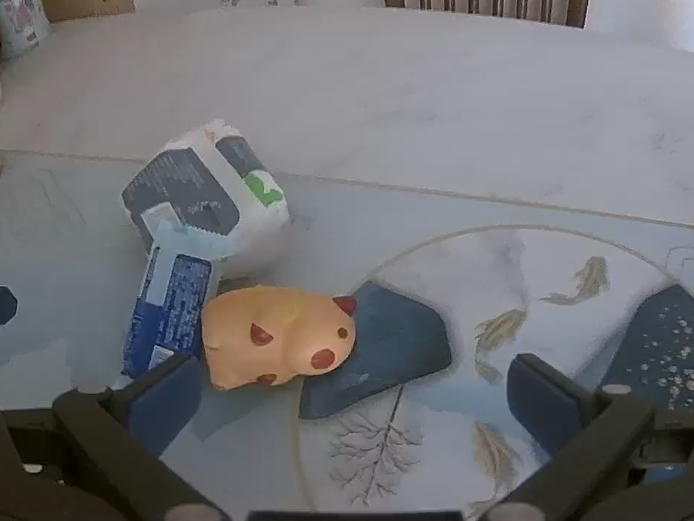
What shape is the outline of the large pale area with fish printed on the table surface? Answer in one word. Circle
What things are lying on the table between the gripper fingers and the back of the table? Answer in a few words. A toy pig, a blue packet and a white and grey pack
How long is the yellow toy pig seen at column 277, row 338 please, in cm? 7.2
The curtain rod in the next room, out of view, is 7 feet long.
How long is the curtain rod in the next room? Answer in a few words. 7 feet long
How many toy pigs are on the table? There is one toy pig on the table.
Planning a pinch grasp on the yellow toy pig seen at column 277, row 338: how wide is it, in cm? 4.6
